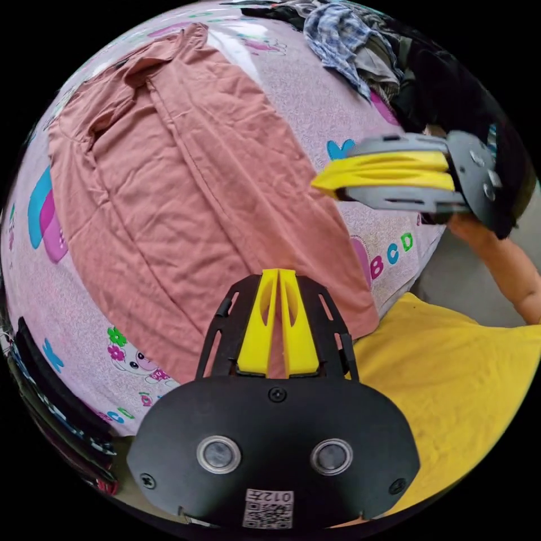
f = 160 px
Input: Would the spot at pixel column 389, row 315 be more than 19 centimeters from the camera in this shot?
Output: Yes
